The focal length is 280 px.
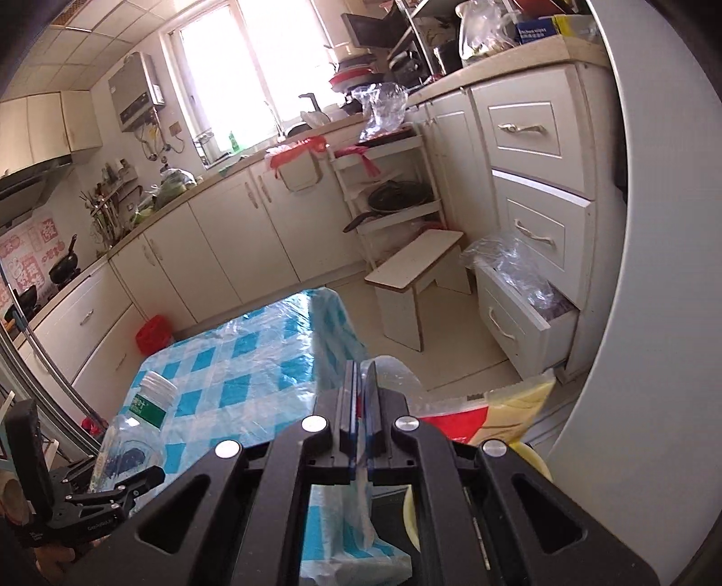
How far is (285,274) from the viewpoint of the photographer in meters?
1.410

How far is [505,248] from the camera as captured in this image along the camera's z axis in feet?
1.912

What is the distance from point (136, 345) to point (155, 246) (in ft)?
2.057

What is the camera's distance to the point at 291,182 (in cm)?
106.3

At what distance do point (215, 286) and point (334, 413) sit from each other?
1540 millimetres

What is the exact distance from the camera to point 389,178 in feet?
3.732

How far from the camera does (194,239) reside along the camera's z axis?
4.060 ft

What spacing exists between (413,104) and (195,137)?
1.493 metres

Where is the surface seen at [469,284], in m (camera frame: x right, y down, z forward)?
(0.414, -0.068, 1.009)

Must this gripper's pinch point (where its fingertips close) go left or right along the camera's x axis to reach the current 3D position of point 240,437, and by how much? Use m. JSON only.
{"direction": "left", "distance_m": 0.154}

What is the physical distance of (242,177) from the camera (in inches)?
43.94

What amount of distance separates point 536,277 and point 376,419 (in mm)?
578

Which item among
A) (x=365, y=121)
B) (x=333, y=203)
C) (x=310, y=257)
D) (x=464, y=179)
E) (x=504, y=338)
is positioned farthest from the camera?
(x=310, y=257)

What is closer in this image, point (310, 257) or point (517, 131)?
point (517, 131)

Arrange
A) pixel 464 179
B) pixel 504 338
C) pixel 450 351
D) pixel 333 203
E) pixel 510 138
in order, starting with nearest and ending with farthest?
pixel 510 138 → pixel 504 338 → pixel 464 179 → pixel 450 351 → pixel 333 203

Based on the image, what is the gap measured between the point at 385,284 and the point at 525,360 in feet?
1.457

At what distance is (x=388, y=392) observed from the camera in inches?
3.87

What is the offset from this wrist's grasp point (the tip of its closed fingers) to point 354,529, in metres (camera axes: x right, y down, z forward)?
(-0.008, 0.205, 0.091)

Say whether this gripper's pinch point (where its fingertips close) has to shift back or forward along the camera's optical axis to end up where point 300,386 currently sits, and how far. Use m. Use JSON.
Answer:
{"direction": "forward", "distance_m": 0.214}

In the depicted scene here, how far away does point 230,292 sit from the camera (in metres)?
1.424

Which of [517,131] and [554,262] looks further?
[554,262]

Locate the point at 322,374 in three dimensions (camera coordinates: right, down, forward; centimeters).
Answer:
(-5.4, 10.2, 38.0)

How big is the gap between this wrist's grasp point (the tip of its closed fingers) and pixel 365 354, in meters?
0.661

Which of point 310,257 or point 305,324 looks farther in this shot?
point 310,257

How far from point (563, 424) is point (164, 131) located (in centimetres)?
250.4

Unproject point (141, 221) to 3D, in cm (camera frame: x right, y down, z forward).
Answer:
(-122.7, -45.1, 113.8)

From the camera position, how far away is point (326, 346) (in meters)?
0.488
